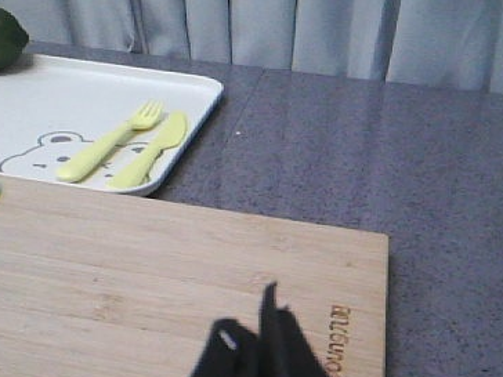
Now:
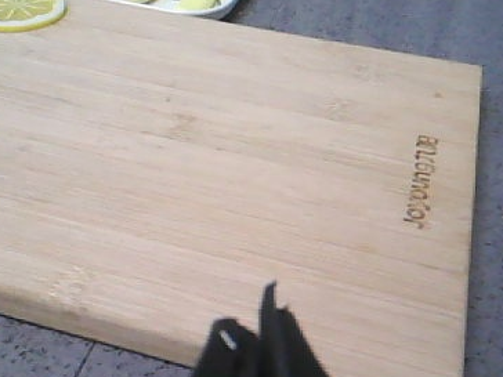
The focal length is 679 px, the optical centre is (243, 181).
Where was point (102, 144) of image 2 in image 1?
[29, 330]
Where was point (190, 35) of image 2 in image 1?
[119, 213]
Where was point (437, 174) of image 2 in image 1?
[350, 345]
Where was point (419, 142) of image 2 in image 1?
[333, 313]
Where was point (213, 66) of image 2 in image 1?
[140, 244]
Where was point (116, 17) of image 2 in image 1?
[49, 198]
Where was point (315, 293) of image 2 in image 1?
out of view
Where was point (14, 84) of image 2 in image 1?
out of view
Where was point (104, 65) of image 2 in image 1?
[34, 247]
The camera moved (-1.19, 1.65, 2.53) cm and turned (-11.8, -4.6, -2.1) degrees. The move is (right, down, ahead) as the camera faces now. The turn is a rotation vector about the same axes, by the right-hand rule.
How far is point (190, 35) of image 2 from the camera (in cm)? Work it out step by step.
Match in image 1: (119, 213)
Lens distortion: small
Corrected for the turn = (119, 213) rotated by (11.8, 4.6, 2.1) degrees = (175, 69)
Disparity in y = 69 - 35 = 34 px
Pixels from centre = 69 - 181 = -112 px
Depth = (focal length * move down - pixels from centre * move ahead) / disparity = (679 * 1.65 - (-112) * 2.53) / 34 = (1120.35 - (-283.36)) / 34 = 1403.71 / 34 = 41.3 cm
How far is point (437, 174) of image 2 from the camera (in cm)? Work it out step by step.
Match in image 1: (350, 345)
Lens distortion: small
Corrected for the turn = (350, 345) rotated by (11.8, 4.6, 2.1) degrees = (399, 208)
Disparity in x = 399 - 437 = -38 px
Pixels from centre = 399 - 243 = 156 px
Depth = (focal length * move right - pixels from centre * move ahead) / disparity = (679 * (-1.19) - 156 * 2.53) / (-38) = (-808.01 - 394.68) / (-38) = -1202.69 / (-38) = 31.6 cm
